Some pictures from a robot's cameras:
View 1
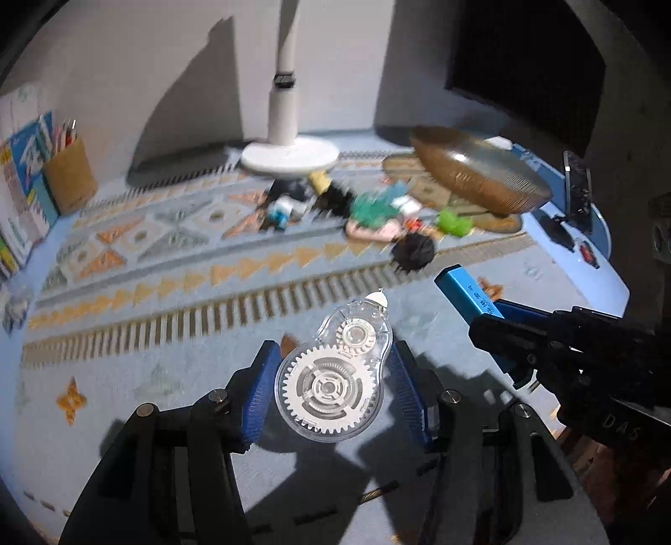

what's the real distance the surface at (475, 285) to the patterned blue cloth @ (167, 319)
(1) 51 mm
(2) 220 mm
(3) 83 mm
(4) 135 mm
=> (2) 220 mm
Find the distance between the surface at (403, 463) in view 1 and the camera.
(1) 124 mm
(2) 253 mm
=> (1) 124 mm
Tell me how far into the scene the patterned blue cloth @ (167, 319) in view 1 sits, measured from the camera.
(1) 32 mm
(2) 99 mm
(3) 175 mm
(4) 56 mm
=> (3) 175 mm
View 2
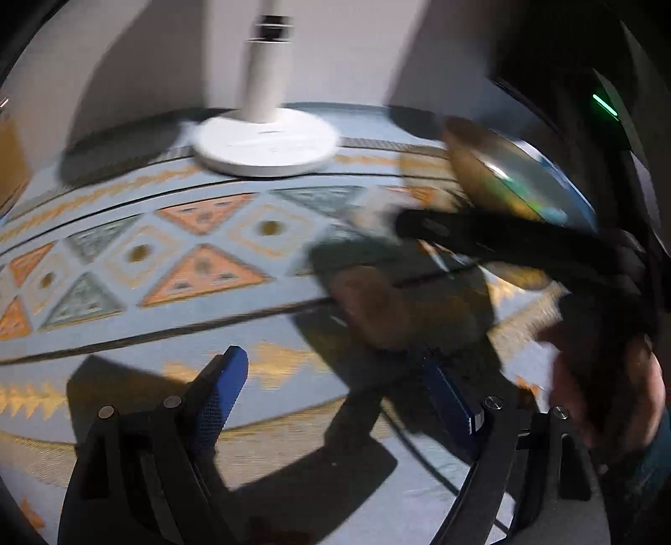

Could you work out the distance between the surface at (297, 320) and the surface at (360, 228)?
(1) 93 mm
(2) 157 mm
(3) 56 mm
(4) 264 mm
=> (1) 93 mm
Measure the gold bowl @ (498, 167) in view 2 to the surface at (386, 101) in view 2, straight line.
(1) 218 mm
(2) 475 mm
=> (1) 218 mm
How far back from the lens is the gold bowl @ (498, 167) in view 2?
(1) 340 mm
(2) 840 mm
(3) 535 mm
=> (1) 340 mm
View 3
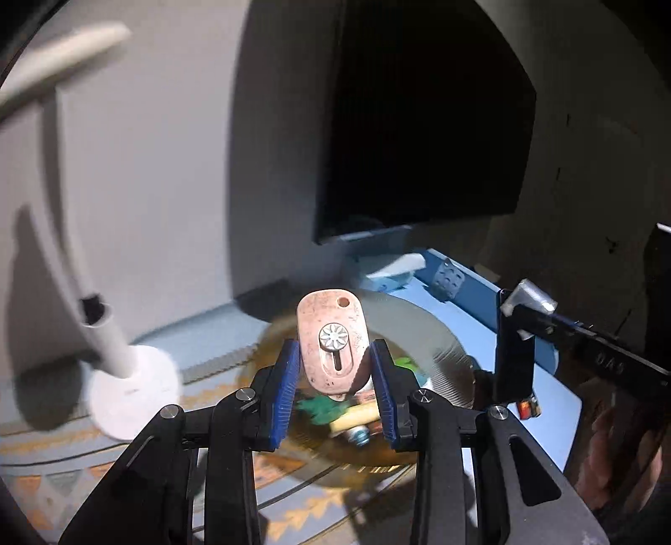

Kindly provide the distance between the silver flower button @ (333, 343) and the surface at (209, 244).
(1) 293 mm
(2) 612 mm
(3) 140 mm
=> (1) 293 mm
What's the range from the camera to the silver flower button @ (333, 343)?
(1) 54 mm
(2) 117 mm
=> (2) 117 mm
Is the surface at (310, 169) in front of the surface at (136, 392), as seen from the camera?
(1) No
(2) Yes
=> (1) No
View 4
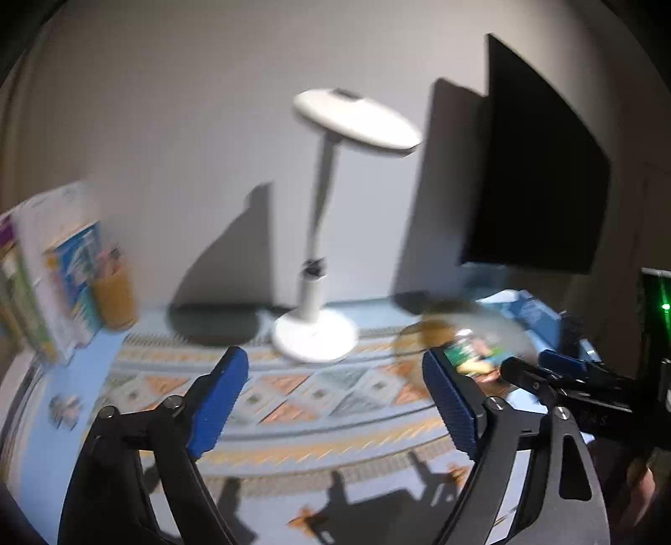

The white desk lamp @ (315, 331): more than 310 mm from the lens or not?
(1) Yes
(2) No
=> (1) Yes
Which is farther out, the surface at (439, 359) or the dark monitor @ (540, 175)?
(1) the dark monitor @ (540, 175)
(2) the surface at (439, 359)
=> (1) the dark monitor @ (540, 175)
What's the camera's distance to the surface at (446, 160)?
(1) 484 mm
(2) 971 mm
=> (1) 484 mm
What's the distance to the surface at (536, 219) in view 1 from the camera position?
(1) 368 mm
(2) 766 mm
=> (1) 368 mm
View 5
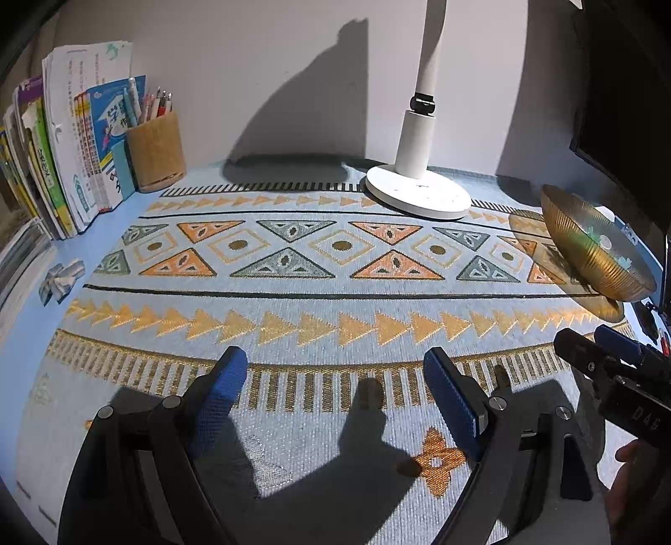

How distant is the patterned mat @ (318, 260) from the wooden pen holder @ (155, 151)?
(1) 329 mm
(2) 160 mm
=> (1) 329 mm
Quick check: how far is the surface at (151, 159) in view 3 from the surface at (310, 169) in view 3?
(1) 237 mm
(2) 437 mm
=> (1) 237 mm
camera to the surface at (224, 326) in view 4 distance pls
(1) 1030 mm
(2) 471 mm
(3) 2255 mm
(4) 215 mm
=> (2) 471 mm
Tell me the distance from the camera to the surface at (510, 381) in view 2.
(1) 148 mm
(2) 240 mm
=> (1) 148 mm
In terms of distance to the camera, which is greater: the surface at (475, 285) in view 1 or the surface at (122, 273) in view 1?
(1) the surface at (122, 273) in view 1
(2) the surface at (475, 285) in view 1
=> (1) the surface at (122, 273) in view 1
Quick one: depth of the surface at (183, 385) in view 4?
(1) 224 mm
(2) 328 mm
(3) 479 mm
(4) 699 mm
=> (2) 328 mm
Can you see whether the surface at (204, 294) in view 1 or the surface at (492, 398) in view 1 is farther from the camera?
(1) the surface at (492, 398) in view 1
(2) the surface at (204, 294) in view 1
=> (2) the surface at (204, 294) in view 1
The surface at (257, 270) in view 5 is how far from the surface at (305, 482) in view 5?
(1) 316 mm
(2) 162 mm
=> (2) 162 mm
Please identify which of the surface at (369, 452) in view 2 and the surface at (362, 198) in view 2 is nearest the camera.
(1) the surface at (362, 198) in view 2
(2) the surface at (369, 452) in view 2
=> (2) the surface at (369, 452) in view 2
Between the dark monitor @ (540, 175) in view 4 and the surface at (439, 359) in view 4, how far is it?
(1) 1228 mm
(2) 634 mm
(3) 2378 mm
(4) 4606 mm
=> (2) 634 mm
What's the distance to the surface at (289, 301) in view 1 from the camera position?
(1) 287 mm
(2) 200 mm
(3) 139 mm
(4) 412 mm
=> (2) 200 mm
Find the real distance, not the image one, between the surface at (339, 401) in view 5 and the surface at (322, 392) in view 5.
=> 11 mm.
